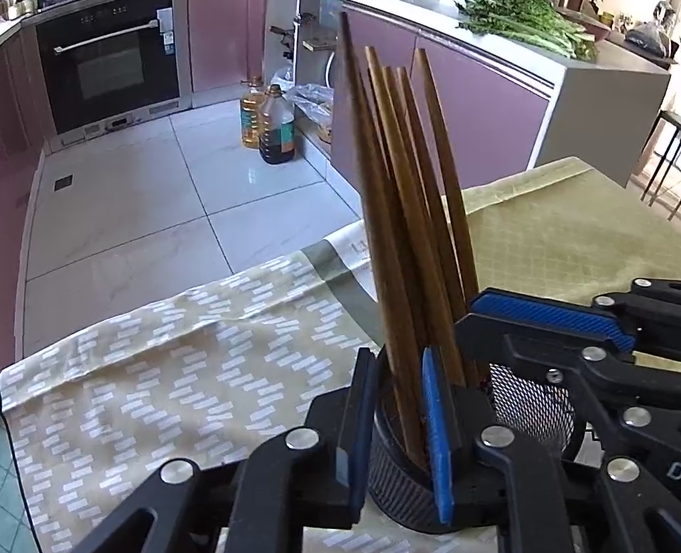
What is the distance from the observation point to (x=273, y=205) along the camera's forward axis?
156.8cm

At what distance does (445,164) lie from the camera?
0.153m

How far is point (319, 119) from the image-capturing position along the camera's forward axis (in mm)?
1571

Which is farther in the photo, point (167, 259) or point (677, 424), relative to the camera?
point (167, 259)

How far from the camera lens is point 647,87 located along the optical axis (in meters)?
0.734

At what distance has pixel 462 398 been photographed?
9.4 cm

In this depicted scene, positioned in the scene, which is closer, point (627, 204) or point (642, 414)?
point (642, 414)

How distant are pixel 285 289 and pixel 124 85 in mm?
2173

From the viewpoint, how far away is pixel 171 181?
1.655 metres

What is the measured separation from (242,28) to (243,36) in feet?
0.159

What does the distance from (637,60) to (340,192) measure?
116.1 centimetres

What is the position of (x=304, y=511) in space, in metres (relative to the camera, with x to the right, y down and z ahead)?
(-0.008, 0.042, 0.065)

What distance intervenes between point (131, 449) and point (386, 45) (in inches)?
42.96

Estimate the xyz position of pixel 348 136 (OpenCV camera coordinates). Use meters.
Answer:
(0.020, -0.492, 1.400)

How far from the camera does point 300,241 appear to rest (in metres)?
1.438

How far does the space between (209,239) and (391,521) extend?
4.428ft

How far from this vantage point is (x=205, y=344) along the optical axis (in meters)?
0.266

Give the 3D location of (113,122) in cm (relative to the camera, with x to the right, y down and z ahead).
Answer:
(-130.0, -82.1, 193.7)

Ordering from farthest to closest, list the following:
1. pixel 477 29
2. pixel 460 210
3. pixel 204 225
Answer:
1. pixel 204 225
2. pixel 477 29
3. pixel 460 210

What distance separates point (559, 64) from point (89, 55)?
6.976 feet

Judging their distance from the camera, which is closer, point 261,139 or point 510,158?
point 510,158

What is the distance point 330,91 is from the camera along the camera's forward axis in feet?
4.975

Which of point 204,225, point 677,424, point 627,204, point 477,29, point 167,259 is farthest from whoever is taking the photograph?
point 204,225
